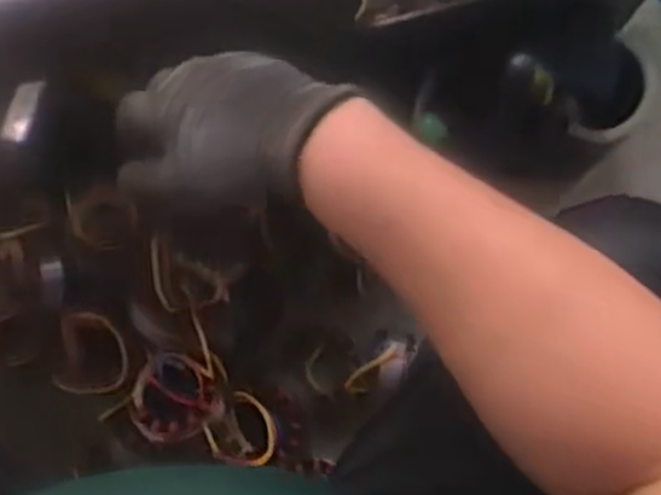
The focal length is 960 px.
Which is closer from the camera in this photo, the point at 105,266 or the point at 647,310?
the point at 647,310

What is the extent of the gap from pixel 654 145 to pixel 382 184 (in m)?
0.622

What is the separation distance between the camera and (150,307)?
0.845m

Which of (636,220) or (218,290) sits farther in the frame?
(218,290)

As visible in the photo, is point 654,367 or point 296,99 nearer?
point 654,367

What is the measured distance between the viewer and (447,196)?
18.38 inches

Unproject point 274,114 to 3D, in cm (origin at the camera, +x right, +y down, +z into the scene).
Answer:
(-2.8, -6.8, 48.2)

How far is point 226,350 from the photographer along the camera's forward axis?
0.920m

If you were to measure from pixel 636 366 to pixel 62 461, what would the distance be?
580 millimetres

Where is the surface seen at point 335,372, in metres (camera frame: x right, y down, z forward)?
(0.005, 0.121, 0.927)

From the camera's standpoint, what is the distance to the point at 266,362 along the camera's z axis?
3.096 ft

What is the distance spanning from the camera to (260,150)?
477 mm

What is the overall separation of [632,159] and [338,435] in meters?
0.424

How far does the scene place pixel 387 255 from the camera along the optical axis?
0.472 m

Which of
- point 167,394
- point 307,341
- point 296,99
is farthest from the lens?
point 307,341

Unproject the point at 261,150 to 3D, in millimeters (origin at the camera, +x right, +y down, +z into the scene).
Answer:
(-34, -49, 477)

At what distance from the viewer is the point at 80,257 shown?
2.922 ft

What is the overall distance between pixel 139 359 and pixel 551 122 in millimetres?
445

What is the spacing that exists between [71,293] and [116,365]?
3.10 inches

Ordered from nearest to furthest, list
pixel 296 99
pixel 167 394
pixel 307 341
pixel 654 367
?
1. pixel 654 367
2. pixel 296 99
3. pixel 167 394
4. pixel 307 341

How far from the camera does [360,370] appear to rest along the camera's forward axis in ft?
3.010

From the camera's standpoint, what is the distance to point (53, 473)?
847 mm

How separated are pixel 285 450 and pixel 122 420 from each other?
0.502 feet
